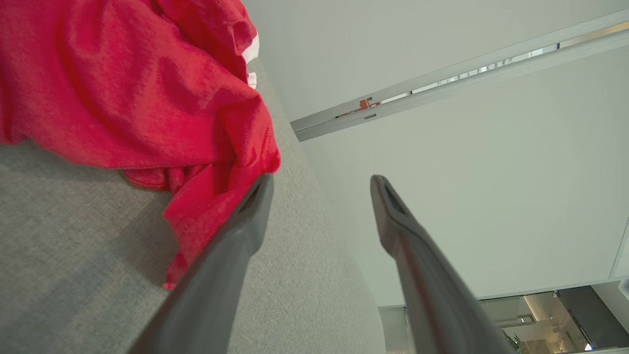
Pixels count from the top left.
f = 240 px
(1) Which one is more in the foreground, the point at x=112, y=323 or the point at x=135, y=209?
Solution: the point at x=112, y=323
(2) Give the depth of the point at x=232, y=84 relative to the camera. I need it in centimeters.
Solution: about 13.8cm
(3) What's the distance from my viewpoint to the point at x=561, y=163 (centimeters)?
Solution: about 68.0cm
(4) Tell me the distance from the viewpoint to the garment at x=123, y=88. I need it in centimeters.
Solution: about 10.3cm
(5) Between the point at x=212, y=138 and the point at x=509, y=65, which is nearer the lens?
Solution: the point at x=212, y=138
(6) How far does the camera sit from the point at x=360, y=82 (centimeters)?
Solution: about 65.1cm
(7) Quick check: how far is the point at x=360, y=82 from the garment at x=123, y=88 (centimeters)?
Solution: about 62.0cm
